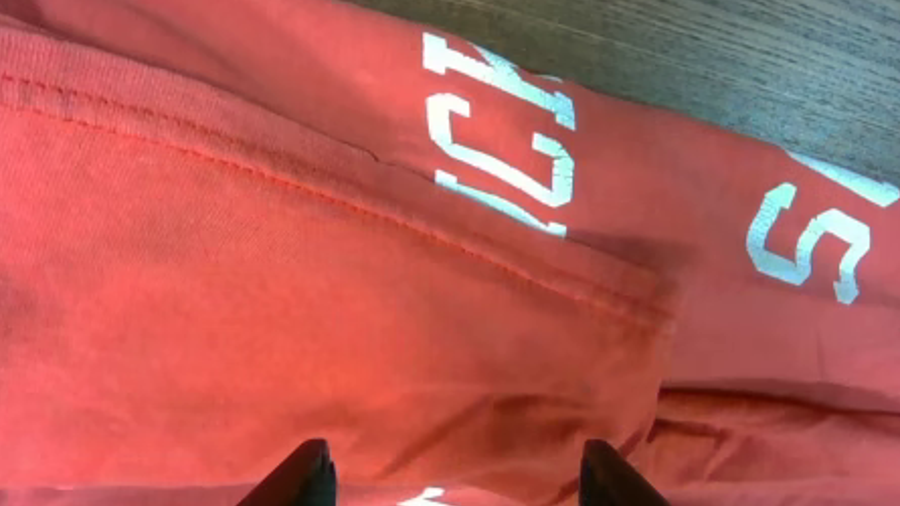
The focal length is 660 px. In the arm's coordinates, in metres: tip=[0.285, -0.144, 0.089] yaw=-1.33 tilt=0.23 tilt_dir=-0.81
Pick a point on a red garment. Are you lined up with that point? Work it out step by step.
Red garment: pixel (162, 278)
Going straight down, the gripper lands at: (395, 268)
Gap right in the picture ≈ -0.057 m
Gap up in the picture ≈ 0.001 m
Picture right, in the arm's axes = (cos(yaw), sin(yaw)) = (cos(-1.33), sin(-1.33)) = (0.238, -0.971)
Picture up, in the arm's axes = (-sin(yaw), cos(yaw)) = (0.971, 0.238)
Move = gap right × picture right + gap up × picture up = -0.057 × (0.238, -0.971) + 0.001 × (0.971, 0.238) = (-0.013, 0.056) m
Target = tip + move = (0.285, -0.144) + (-0.013, 0.056) = (0.272, -0.088) m
Length of the move = √((-0.013)² + 0.056²) = 0.057 m
Lined up (within 0.02 m)? 0.057 ≥ 0.02, so no
